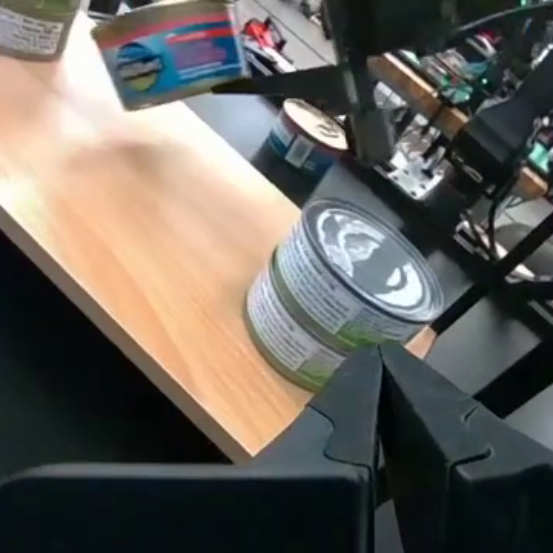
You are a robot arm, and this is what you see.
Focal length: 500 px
- closer one (the silver-lidded green tin at 341,292, the blue-and-red salmon tin at 172,54): the silver-lidded green tin
- true distance the silver-lidded green tin at 341,292 to the blue-and-red salmon tin at 172,54: 6.6 inches
- the silver-lidded green tin at 341,292 real width: 3.0 inches
